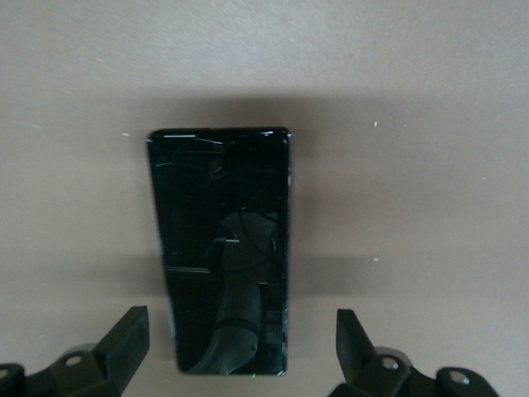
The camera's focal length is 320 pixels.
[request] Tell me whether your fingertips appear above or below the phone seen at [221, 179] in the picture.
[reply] In the picture, the fingertips are below the phone seen at [221, 179].
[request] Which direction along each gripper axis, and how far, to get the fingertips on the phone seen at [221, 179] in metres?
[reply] You'd move 0.012 m to the left, 0.070 m up and 0.004 m forward.
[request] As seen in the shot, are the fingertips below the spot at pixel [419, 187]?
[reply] Yes.
